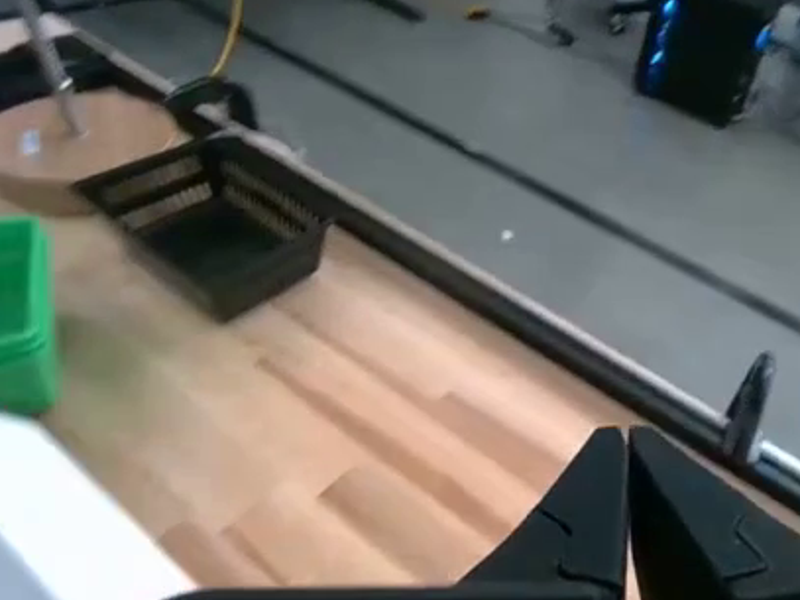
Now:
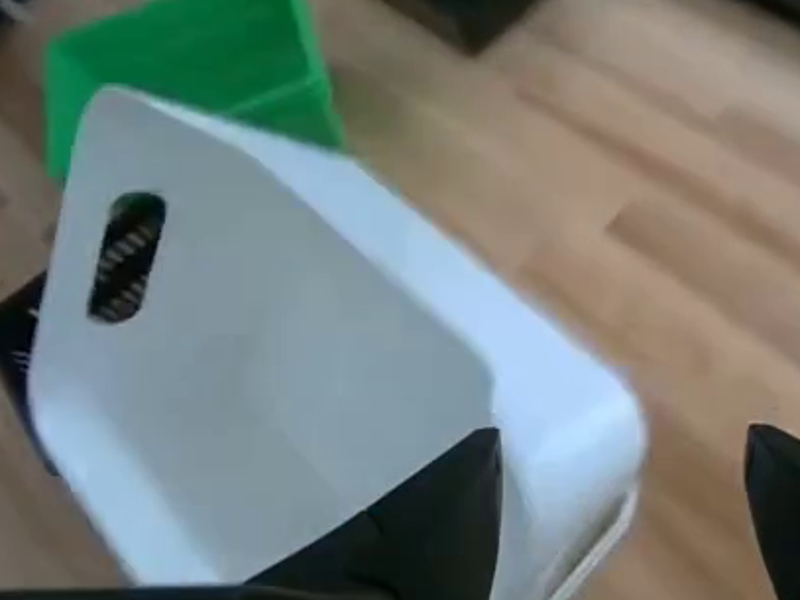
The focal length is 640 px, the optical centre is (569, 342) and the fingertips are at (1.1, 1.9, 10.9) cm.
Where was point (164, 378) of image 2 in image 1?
out of view
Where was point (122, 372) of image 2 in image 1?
out of view
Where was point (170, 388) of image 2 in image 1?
out of view
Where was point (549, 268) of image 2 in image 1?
[251, 531]
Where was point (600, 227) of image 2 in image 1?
[313, 494]
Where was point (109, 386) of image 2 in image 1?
out of view
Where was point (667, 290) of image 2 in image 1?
[368, 558]
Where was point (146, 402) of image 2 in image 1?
out of view
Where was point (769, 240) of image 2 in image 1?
[469, 513]
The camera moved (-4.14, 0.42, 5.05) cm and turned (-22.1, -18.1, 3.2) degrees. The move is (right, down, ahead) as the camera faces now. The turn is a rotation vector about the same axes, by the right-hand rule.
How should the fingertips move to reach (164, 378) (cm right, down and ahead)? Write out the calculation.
In image 1: out of view, so can't triangulate
Estimated depth ≈ 23.8 cm
Right of the camera ≈ -15.3 cm
Down from the camera ≈ 1.3 cm
Offset = (right, down, depth) − fingertips = (-15.3, 1.3, 23.8) − (1.1, 1.9, 10.9) = (-16.4, -0.6, 12.9) cm
Between the fingers? no
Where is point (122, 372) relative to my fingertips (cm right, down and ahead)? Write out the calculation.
In image 1: out of view, so can't triangulate
Estimated depth ≈ 24.0 cm
Right of the camera ≈ -17.0 cm
Down from the camera ≈ 1.1 cm
Offset = (right, down, depth) − fingertips = (-17.0, 1.1, 24.0) − (1.1, 1.9, 10.9) = (-18.1, -0.8, 13.1) cm
Between the fingers? no
